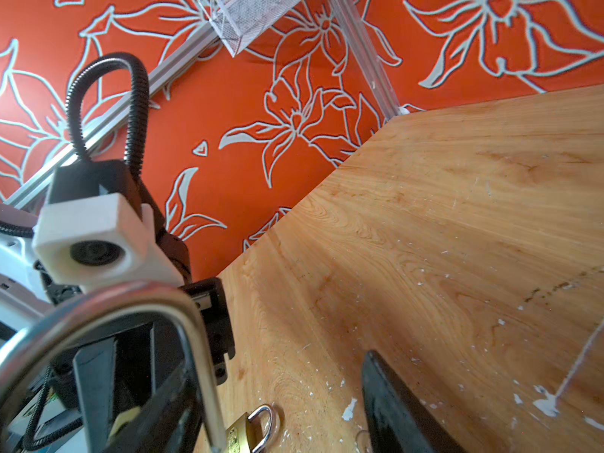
<question>What distance separates pixel (x=295, y=404) from pixel (x=444, y=27)? Measure in centimeters. Just the number.</question>
<answer>63.4</answer>
<question>Has pixel (x=261, y=316) got more than 20 cm of space between it and the camera? Write 1 for yes and 0 for no.</question>
<answer>1</answer>
<question>Looking at this photo, what's the depth of pixel (x=563, y=187)? Measure in centimeters. Just the number.</question>
<answer>28.2</answer>
<question>Pixel (x=295, y=404) — depth? Measure in centimeters. Just the number.</question>
<answer>28.0</answer>
<question>Is distance camera to pixel (x=141, y=362) smaller than 6 cm? Write 1 for yes and 0 for no.</question>
<answer>0</answer>
<question>Is pixel (x=537, y=178) less than 60 cm away from where the picture was taken? Write 1 for yes and 0 for no.</question>
<answer>1</answer>
